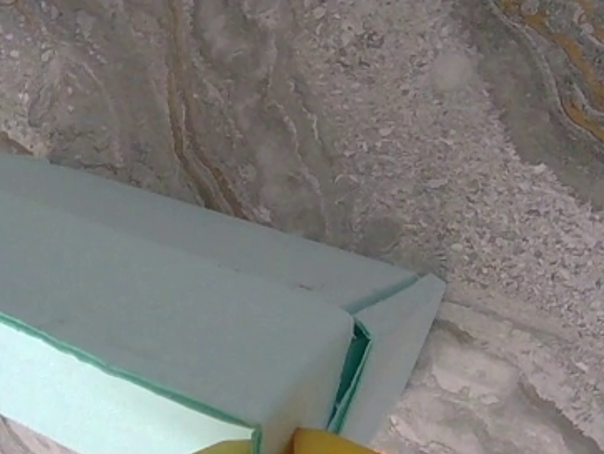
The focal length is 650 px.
**Question:** What's the camera's distance to pixel 500,158?
**Answer:** Around 19.8 centimeters.

**Question:** i need the depth for pixel 546,281
**Answer:** 19.4 centimeters, roughly.

**Question:** camera to pixel 153,10 distance pls
**Answer:** About 23.4 centimeters.

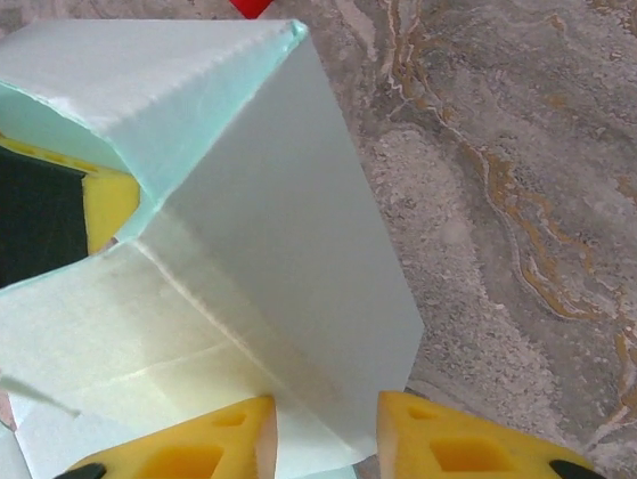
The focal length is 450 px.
**Question:** What's the camera's distance to pixel 8,254?
**Answer:** Around 17.1 centimeters.

**Question:** i need the depth for pixel 483,39
**Answer:** 22.3 centimeters, roughly.

**Question:** camera to pixel 482,445 distance pls
**Answer:** About 7.0 centimeters.

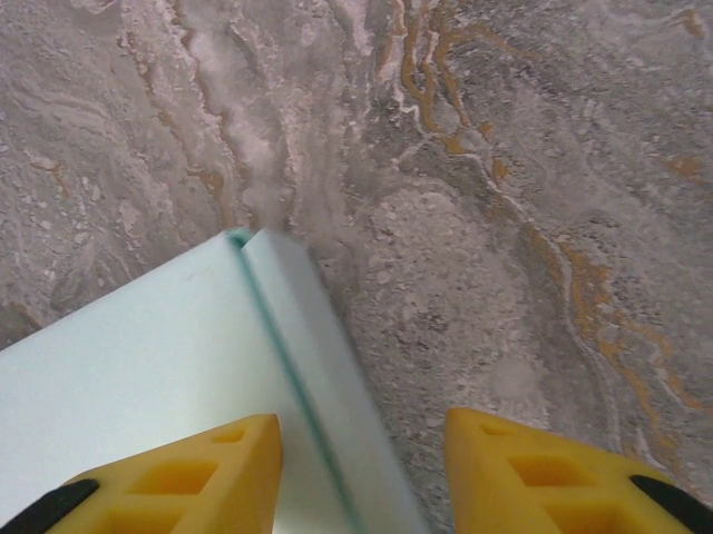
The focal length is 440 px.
**Question:** What's the camera's distance to pixel 321,250?
**Answer:** Around 13.8 centimeters.

**Question:** i need the depth for pixel 630,439
**Answer:** 11.9 centimeters, roughly.

**Question:** camera to pixel 223,169 distance pls
**Answer:** About 14.5 centimeters.

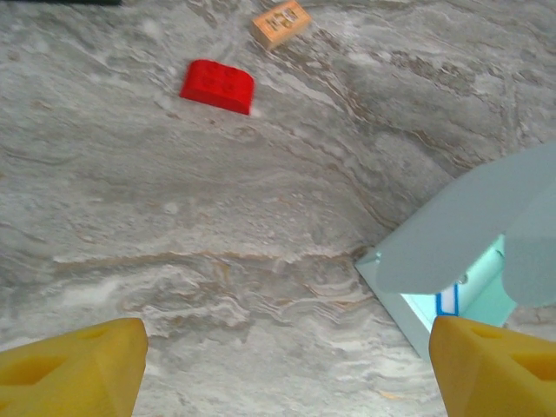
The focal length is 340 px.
**Question:** What's the camera's distance to pixel 72,142?
**Answer:** Around 26.1 centimeters.

**Question:** i need the depth for pixel 343,389
**Answer:** 26.6 centimeters, roughly.

**Question:** camera to pixel 478,76 distance pls
**Answer:** About 42.5 centimeters.

